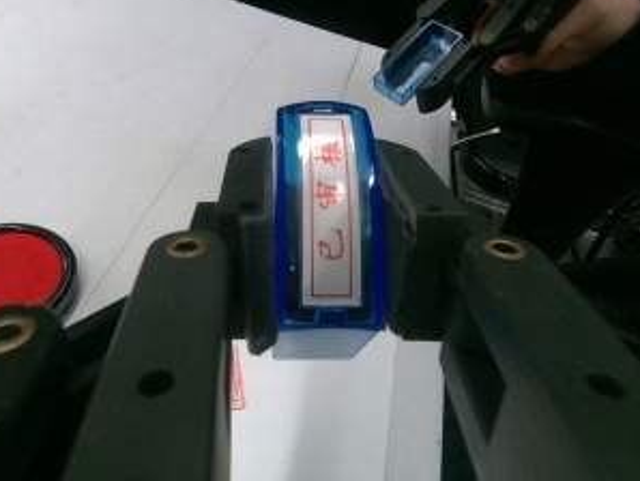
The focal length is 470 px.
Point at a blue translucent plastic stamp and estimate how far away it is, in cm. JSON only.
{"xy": [329, 248], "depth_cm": 8.2}
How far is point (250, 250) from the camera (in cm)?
8.1
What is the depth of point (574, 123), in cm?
33.5
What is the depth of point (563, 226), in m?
0.42
